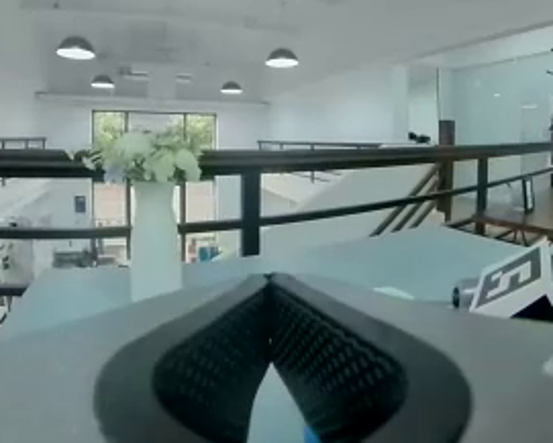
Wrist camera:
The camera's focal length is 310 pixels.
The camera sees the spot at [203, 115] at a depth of 603.6 centimeters.
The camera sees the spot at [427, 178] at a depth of 350.1 centimeters.
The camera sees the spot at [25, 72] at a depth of 410.6 centimeters.
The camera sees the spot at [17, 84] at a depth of 422.3 centimeters.
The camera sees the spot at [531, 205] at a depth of 119.9 centimeters.
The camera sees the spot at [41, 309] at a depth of 49.5 centimeters.
